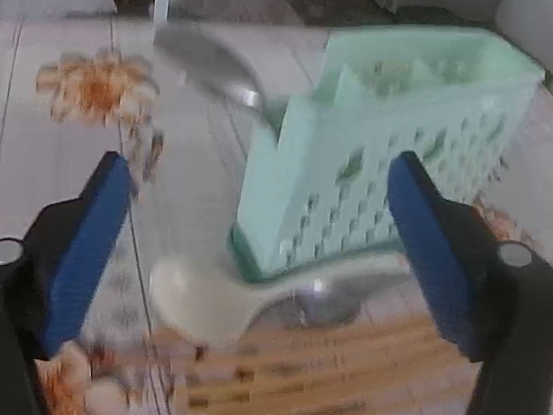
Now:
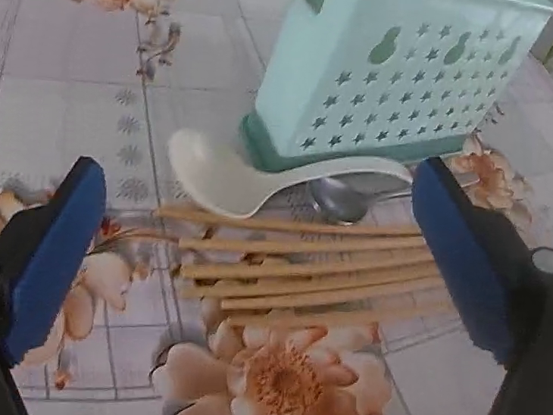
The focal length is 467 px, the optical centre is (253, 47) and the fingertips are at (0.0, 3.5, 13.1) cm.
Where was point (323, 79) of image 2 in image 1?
[291, 206]
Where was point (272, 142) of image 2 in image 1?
[255, 258]
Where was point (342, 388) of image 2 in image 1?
out of view
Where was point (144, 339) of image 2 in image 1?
out of view
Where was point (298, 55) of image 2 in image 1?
[265, 183]
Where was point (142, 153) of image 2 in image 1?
[131, 277]
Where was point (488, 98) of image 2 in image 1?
[482, 170]
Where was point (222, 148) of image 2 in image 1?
[206, 267]
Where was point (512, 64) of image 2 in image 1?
[503, 136]
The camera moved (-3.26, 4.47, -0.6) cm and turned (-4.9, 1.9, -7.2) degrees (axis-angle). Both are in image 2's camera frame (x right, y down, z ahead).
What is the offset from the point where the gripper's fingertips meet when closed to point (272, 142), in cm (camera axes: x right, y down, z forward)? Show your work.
Same point in image 1: (255, 258)
Lens distortion: too large to triangulate
Depth by eye ~ 27.0 cm
Right of the camera = (x - centre x) * depth / focal length = (272 - 253) * 27.0 / 467 = 1.1 cm
Down from the camera = (y - centre y) * depth / focal length = (142 - 47) * 27.0 / 467 = 5.5 cm
From the fingertips = (right, down, depth) - fingertips = (1.1, 5.5, 27.0) - (0.0, 3.5, 13.1) = (1.1, 2.0, 13.9) cm
Between the fingers? no
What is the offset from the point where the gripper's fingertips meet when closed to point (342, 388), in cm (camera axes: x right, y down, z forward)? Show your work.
Same point in image 1: out of view, so can't triangulate
Depth by eye ~ 17.4 cm
Right of the camera ~ 4.2 cm
Down from the camera ~ 16.1 cm
From the fingertips = (right, down, depth) - fingertips = (4.2, 16.1, 17.4) - (0.0, 3.5, 13.1) = (4.2, 12.6, 4.3) cm
Between the fingers? no
